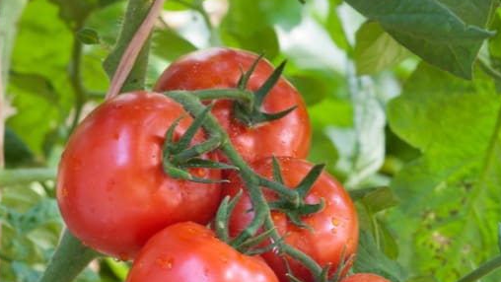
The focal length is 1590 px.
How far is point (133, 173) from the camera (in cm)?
64.3
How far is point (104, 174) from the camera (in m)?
0.647
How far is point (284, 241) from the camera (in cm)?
64.8
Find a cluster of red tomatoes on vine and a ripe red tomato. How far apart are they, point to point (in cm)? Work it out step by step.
Cluster of red tomatoes on vine: pixel (234, 235), depth ≈ 66.2 cm
Ripe red tomato: pixel (129, 176), depth ≈ 64.2 cm
Gap in the image plane ≈ 4.9 cm
Depth gap = 66.2 - 64.2 = 2.0 cm
Straight-line distance = sqrt(gap in the image plane^2 + depth gap^2) = sqrt(4.9^2 + 2.0^2) = 5.3 cm
